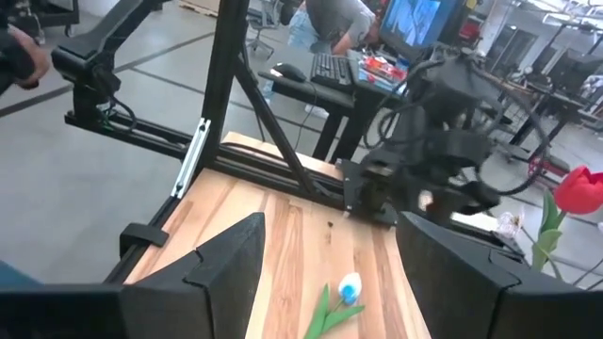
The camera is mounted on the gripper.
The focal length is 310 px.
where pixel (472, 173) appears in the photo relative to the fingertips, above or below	above
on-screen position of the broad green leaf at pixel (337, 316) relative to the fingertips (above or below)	below
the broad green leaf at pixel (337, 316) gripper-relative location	right: 4 cm, down: 29 cm, forward: 24 cm
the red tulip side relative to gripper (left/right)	right
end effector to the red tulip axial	16 cm
